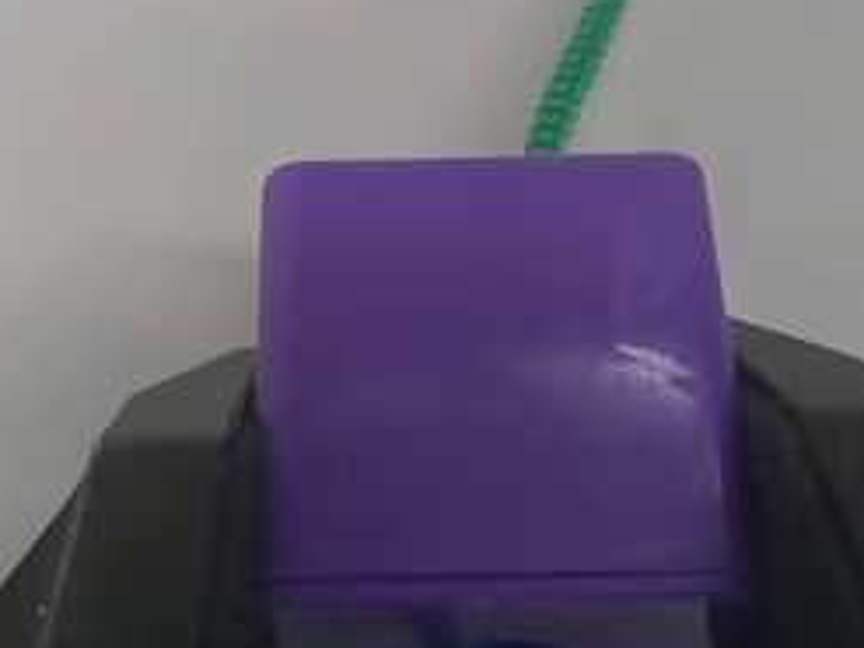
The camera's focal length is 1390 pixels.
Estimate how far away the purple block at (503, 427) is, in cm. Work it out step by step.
Real size ≈ 2.7 cm
Edges: (268, 434), (730, 422)
Size in pixels = √((730 − 268)² + (434 − 422)²) = 462 px
Depth = focal length × real size ÷ size in pixels = 1390 × 2.7 ÷ 462 = 8.1 cm
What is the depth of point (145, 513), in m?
0.071
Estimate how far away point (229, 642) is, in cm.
7.0
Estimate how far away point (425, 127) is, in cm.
11.8
